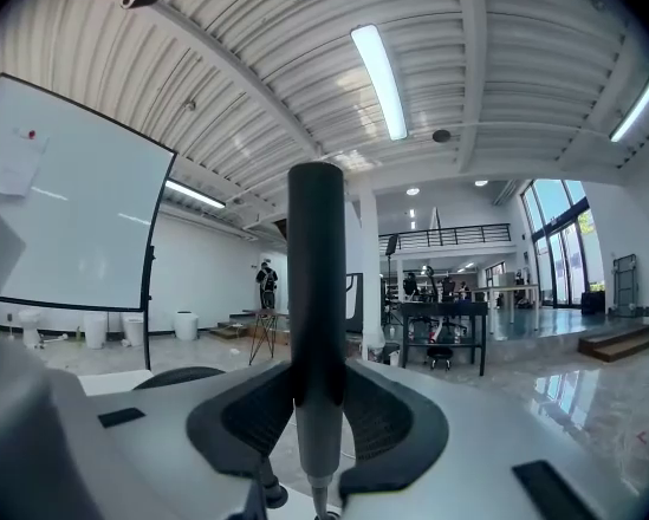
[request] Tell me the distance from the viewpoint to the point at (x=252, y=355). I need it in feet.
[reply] 7.9
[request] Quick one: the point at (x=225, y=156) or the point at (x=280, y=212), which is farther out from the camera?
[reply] point at (x=280, y=212)
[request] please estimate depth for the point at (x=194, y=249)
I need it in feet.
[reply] 12.2
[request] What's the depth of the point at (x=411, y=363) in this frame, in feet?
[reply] 6.8
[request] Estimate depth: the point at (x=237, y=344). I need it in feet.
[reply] 9.4
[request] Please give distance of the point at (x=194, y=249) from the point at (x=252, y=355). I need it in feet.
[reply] 9.6
